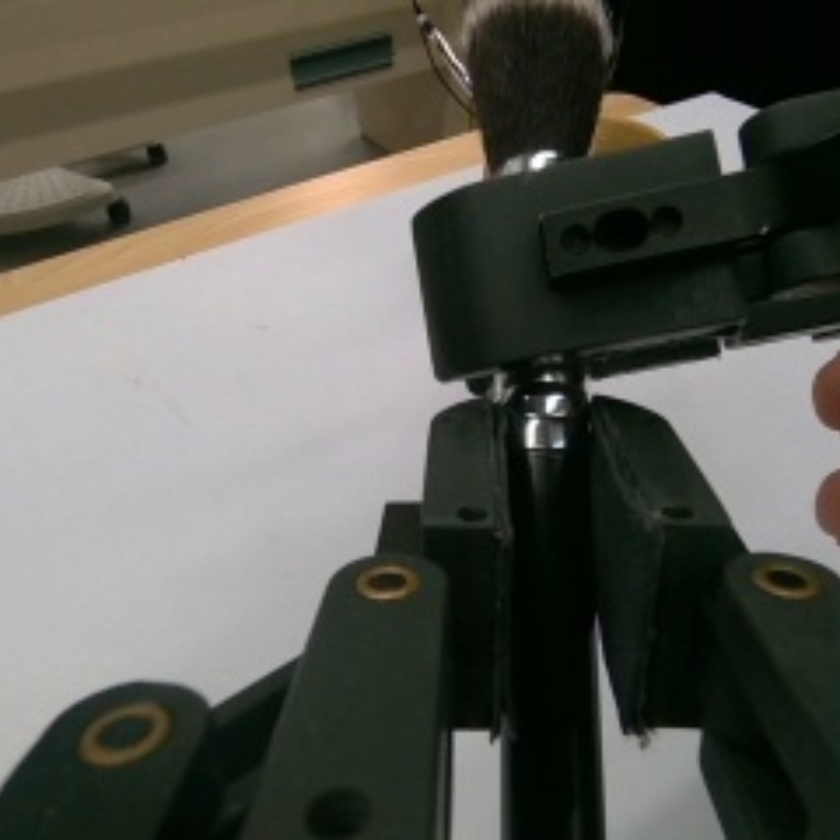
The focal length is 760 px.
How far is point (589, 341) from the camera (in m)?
0.081
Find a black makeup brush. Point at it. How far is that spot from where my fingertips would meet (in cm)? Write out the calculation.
Where the fingertips would meet: at (535, 462), depth ≈ 11.2 cm
Black makeup brush: at (540, 43), depth ≈ 10.1 cm
Forward = object depth - fingertip depth = 10.1 - 11.2 = -1.1 cm
Right of the fingertips ≈ 0.0 cm
Down from the fingertips ≈ -5.7 cm
Total distance = √(forward² + right² + down²) = √((-1.1)² + 0.0² + (-5.7)²) = 5.8 cm
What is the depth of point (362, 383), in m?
0.328
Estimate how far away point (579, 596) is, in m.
0.086
